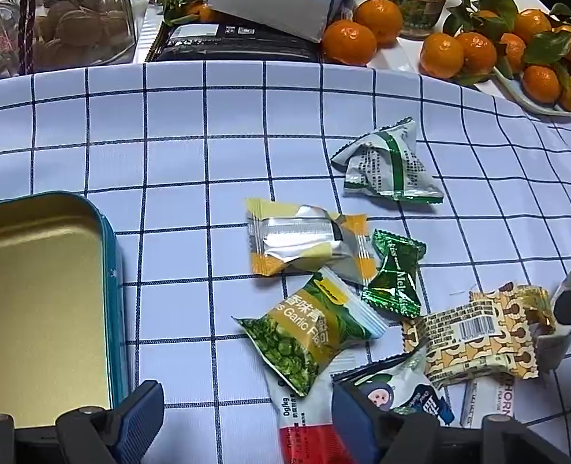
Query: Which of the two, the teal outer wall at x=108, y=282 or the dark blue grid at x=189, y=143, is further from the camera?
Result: dark blue grid
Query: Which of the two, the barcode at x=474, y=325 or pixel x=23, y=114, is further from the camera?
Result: pixel x=23, y=114
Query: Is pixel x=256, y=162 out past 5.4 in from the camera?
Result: yes
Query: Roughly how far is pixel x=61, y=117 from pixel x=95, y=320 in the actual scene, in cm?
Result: 15.1
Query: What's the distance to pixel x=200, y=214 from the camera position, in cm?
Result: 26.6
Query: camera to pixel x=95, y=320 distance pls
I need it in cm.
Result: 22.0
